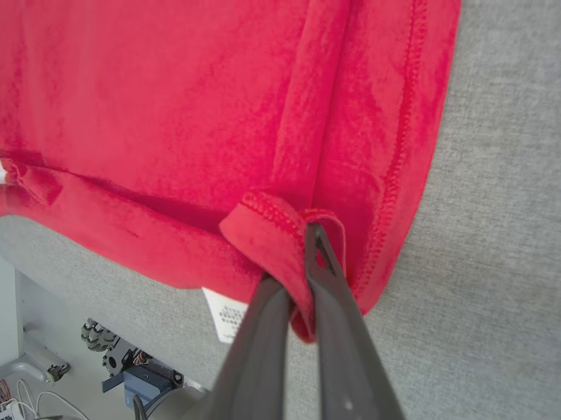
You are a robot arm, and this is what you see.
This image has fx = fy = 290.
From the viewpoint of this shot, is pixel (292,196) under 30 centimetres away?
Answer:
Yes
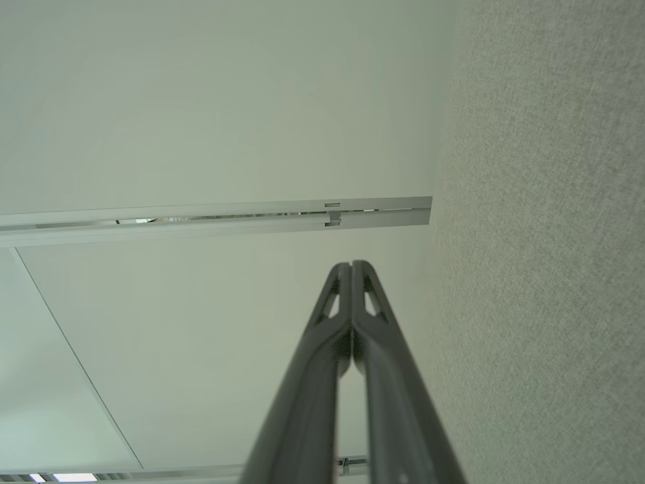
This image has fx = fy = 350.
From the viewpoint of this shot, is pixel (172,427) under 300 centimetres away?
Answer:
Yes
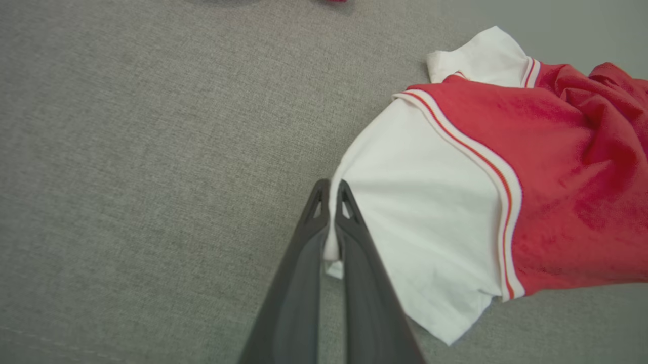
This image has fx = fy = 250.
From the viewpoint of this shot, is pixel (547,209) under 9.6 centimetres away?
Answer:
No
